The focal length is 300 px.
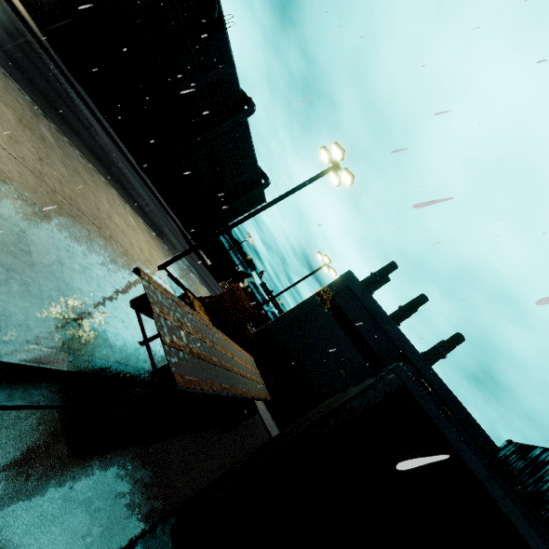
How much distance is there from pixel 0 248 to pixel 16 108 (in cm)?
664

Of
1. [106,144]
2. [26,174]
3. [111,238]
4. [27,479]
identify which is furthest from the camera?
[106,144]

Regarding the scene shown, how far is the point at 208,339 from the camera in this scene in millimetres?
7294

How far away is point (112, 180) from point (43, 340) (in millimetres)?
15140

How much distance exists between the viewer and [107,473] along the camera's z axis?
14.1 feet

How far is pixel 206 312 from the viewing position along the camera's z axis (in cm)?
1539

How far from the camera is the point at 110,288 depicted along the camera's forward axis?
24.1 ft

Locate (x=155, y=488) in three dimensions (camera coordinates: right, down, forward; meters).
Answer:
(-1.99, 3.61, 5.09)

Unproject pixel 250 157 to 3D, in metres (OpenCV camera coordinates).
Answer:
(-3.50, -17.56, 44.65)

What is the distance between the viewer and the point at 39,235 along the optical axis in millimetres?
5718

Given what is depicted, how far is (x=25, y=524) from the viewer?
2.97 metres

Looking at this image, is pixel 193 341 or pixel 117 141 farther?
pixel 117 141

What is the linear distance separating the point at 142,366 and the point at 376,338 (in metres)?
18.7

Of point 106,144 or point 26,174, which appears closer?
point 26,174

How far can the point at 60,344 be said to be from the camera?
4.51m

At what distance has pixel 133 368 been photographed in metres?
6.08

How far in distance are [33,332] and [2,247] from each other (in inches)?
58.6

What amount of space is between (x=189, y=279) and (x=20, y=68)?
12.9 m

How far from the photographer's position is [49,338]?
4366 millimetres

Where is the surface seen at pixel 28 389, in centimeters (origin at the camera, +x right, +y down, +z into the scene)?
(-307, 144, 379)

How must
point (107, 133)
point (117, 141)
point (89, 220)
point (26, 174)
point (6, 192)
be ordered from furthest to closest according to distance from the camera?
1. point (117, 141)
2. point (107, 133)
3. point (89, 220)
4. point (26, 174)
5. point (6, 192)

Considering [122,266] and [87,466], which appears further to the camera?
[122,266]

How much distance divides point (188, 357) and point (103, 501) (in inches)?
82.5
